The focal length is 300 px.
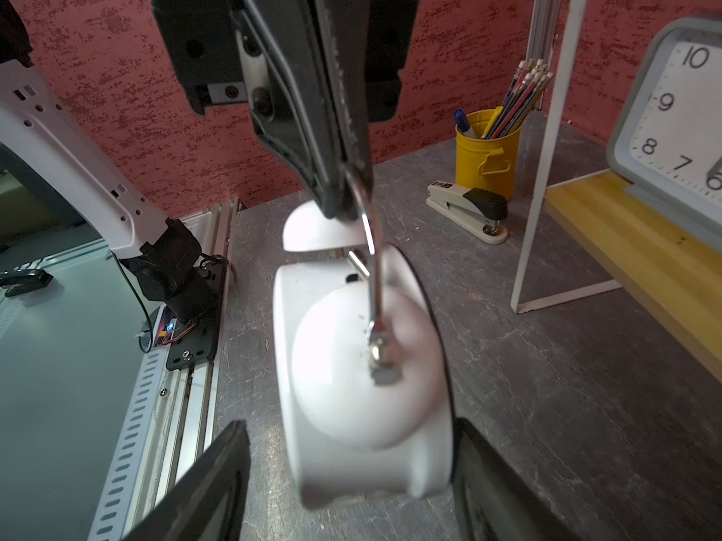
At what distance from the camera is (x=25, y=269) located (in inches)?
25.49

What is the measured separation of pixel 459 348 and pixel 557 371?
97 millimetres

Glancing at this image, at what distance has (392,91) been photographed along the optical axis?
14.6 cm

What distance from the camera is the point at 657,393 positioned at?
304 millimetres

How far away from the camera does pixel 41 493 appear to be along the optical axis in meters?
0.34

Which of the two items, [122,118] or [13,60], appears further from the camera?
[122,118]

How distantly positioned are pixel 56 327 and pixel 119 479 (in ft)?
1.21

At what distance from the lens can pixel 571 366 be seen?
0.33 metres

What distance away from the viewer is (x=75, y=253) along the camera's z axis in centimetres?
69.7

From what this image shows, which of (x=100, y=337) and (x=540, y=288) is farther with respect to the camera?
(x=100, y=337)

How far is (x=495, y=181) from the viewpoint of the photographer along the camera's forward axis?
0.48 m

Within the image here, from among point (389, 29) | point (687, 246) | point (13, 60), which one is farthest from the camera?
point (13, 60)

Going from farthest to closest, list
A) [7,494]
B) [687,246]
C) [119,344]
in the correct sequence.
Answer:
1. [119,344]
2. [7,494]
3. [687,246]

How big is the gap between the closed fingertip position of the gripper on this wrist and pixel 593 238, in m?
0.23

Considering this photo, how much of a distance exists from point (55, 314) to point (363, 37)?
0.77m

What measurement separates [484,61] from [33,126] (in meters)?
0.75

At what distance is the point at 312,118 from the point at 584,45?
75.0 cm

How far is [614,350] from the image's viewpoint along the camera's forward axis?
1.099ft

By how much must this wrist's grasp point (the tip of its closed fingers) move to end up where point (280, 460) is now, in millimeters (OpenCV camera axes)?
(-83, 141, 228)

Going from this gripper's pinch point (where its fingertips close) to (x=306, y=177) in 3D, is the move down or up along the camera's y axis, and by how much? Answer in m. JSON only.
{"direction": "up", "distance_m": 0.079}

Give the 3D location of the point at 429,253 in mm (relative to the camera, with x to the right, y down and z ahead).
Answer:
(105, -26, 478)

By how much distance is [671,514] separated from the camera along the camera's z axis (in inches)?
9.87

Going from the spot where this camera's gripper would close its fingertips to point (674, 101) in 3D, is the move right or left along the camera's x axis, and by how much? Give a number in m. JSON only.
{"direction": "right", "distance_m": 0.209}

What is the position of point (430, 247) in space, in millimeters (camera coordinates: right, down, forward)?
(108, -35, 485)

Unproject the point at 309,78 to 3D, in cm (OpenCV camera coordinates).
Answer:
(-1.4, -4.9, 8.1)

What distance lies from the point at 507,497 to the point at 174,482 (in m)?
0.39

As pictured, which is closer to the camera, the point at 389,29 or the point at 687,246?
the point at 389,29
